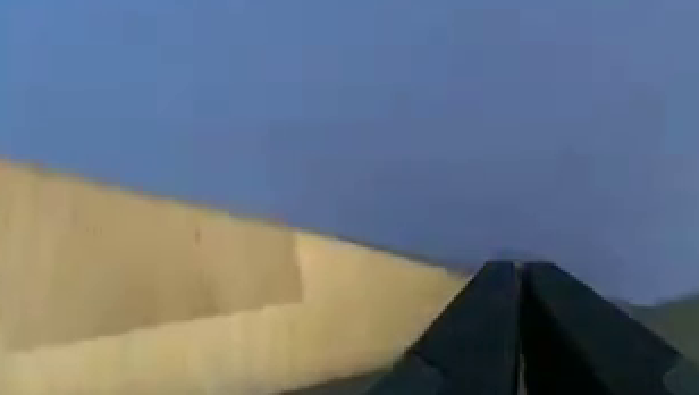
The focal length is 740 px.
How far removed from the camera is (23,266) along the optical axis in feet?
0.382

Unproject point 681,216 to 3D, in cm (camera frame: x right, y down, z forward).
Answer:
(5.2, 0.3, 10.9)

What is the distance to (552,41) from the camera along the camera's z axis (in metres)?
0.112

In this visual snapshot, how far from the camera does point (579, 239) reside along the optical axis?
111 mm

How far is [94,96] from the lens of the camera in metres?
0.116

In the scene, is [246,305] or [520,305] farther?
[246,305]

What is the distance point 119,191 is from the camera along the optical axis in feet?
0.383

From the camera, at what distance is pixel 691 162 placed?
11.0 centimetres

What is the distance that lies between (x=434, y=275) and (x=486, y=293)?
0.024 metres

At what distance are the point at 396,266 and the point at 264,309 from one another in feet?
0.068

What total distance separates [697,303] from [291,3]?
0.079 m

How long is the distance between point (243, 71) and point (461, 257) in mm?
44

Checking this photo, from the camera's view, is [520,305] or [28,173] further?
[28,173]

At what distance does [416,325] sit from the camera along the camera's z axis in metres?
0.113

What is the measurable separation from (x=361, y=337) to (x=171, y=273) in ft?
0.099

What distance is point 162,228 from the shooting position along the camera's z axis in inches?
4.57

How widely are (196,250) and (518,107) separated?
5.4 centimetres

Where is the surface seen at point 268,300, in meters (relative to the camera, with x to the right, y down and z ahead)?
(-0.012, 0.016, 0.115)

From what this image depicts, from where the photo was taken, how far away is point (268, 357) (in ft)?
0.375

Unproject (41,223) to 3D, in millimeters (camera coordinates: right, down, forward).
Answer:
(-45, 4, 117)
